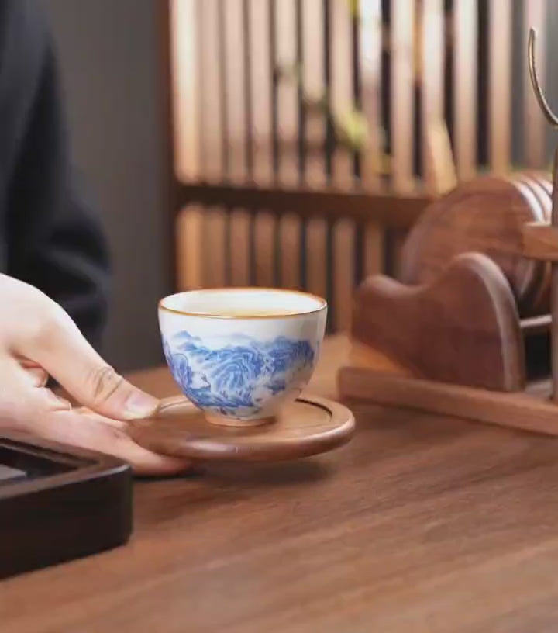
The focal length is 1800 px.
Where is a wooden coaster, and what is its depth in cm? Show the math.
Location: (251, 441)
Edges: (132, 436), (353, 428)
Size in pixels = √((353 − 132)² + (436 − 428)²) = 221 px
True size ≈ 9.5 cm
Distance from the camera = focal length × true size ÷ size in pixels = 1800 × 9.5 ÷ 221 = 77.4 cm
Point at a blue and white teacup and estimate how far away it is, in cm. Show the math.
Location: (241, 348)
Edges: (165, 351), (320, 345)
Size in pixels = √((320 − 165)² + (351 − 345)²) = 155 px
True size ≈ 6.7 cm
Distance from the camera = focal length × true size ÷ size in pixels = 1800 × 6.7 ÷ 155 = 77.8 cm
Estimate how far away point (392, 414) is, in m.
0.908
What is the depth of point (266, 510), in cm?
73.3
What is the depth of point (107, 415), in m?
0.790
